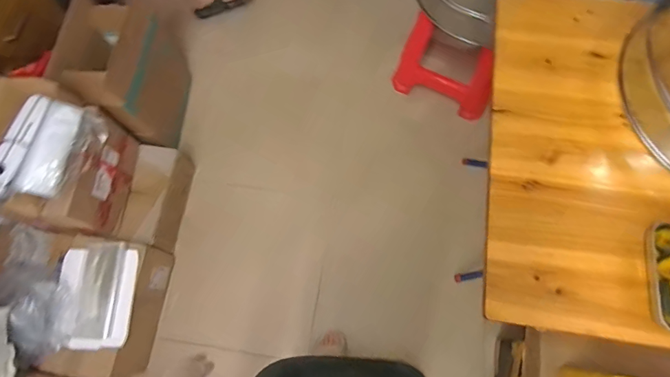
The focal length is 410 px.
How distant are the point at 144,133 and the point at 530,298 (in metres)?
1.302

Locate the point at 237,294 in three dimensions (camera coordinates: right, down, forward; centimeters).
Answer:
(-35.2, 38.2, 147.1)

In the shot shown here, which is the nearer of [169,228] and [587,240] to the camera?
[587,240]

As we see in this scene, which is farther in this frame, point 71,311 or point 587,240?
point 71,311

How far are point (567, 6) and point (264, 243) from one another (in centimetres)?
116.8

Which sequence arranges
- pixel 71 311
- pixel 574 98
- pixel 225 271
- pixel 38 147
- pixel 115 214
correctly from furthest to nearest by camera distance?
pixel 225 271 > pixel 115 214 > pixel 71 311 > pixel 38 147 > pixel 574 98

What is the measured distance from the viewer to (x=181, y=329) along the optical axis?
1427mm

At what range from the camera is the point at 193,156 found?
1.719 metres

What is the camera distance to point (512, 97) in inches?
33.94

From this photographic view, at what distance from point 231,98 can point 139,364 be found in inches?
43.55

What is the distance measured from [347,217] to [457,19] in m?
0.754

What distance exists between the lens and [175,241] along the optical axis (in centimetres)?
154.6

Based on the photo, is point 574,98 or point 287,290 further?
point 287,290

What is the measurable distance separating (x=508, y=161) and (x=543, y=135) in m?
0.096

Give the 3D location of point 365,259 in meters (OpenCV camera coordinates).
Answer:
(0.112, 0.262, 1.493)

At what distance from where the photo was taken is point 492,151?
82.8cm

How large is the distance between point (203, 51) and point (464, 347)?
5.665ft

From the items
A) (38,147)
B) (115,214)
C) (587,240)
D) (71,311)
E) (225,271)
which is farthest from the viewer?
(225,271)

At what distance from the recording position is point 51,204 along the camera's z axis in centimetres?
111.0

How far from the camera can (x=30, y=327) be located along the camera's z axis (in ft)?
3.653

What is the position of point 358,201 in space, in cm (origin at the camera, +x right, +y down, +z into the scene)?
(8.6, 5.0, 152.2)

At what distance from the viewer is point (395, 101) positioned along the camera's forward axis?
165.0 cm

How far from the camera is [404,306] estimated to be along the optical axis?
4.825 ft
